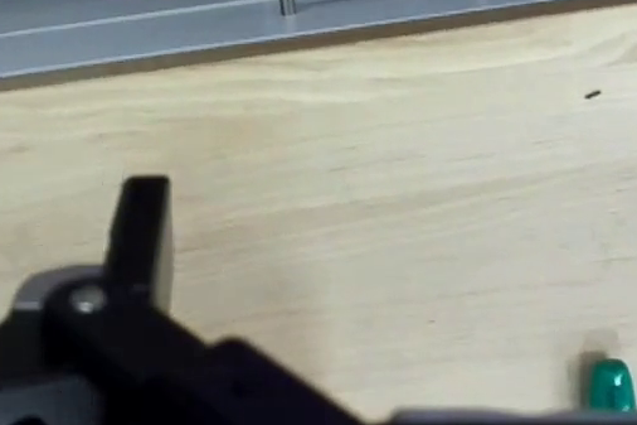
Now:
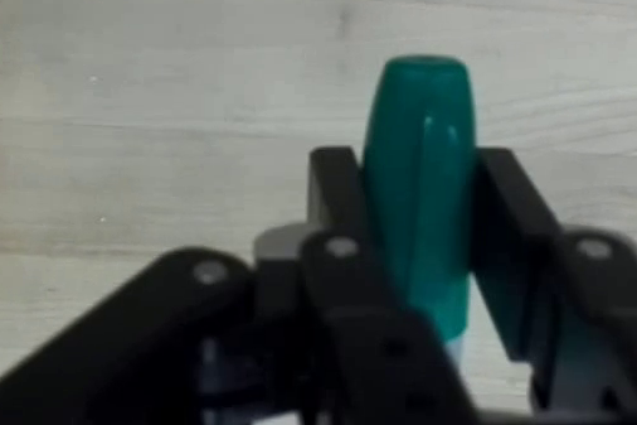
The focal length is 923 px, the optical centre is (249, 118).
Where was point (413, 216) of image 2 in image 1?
moved
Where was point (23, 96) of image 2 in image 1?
out of view
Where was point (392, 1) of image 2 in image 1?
[598, 351]
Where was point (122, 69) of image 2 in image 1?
out of view
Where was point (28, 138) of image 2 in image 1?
out of view
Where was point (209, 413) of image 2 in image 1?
on the gripper
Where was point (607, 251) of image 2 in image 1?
on the gripper
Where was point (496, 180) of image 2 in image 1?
on the gripper
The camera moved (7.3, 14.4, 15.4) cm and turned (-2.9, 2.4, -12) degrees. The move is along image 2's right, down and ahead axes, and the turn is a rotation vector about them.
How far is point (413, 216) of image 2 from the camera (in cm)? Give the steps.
In image 1: it moved, so can't triangulate
Estimated depth ≈ 15.8 cm
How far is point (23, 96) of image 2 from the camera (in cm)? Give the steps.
In image 1: out of view, so can't triangulate
Estimated depth ≈ 26.7 cm
